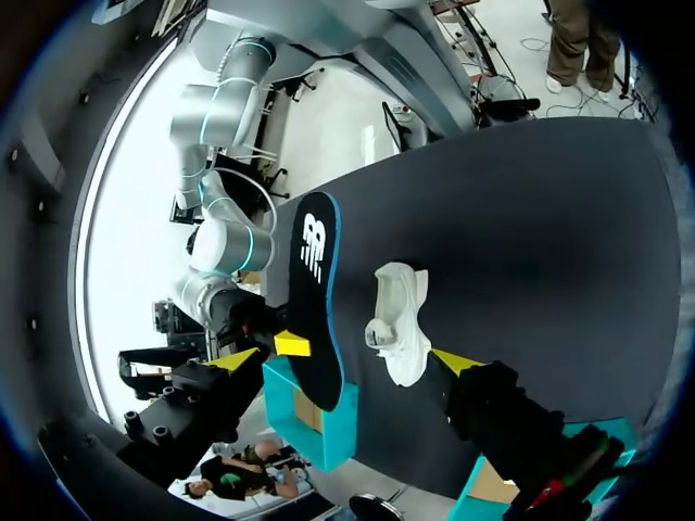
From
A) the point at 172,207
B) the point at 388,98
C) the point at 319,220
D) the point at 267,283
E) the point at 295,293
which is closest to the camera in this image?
the point at 319,220

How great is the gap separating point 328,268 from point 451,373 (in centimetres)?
13.9

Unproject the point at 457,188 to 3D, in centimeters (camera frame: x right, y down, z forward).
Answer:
(25.2, -17.5, 45.2)

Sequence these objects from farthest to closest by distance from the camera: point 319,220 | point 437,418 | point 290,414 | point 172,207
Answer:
1. point 172,207
2. point 290,414
3. point 437,418
4. point 319,220

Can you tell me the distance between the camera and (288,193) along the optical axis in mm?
2470

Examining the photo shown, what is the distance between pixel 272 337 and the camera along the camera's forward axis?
0.864ft

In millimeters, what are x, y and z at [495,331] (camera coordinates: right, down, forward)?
(302, 133, 378)

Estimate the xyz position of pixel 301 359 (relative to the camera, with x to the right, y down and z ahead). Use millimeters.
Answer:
(-54, 114, 259)

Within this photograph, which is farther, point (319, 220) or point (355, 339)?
point (355, 339)

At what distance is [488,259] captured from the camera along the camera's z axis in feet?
1.32

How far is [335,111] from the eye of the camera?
78.81 inches

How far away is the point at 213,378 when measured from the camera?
6.5cm

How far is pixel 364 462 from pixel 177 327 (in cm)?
247.4

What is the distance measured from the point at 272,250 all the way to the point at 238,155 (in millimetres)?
3159

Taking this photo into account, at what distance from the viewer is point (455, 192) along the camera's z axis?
455mm

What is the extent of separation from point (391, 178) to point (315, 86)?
9.284ft

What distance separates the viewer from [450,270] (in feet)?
1.51

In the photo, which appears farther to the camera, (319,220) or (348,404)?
(348,404)

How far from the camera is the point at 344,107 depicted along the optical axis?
6.224ft

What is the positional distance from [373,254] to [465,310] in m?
0.29

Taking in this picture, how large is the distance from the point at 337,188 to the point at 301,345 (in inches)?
23.84

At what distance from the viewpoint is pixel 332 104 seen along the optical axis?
6.694 feet

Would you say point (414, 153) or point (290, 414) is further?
point (290, 414)
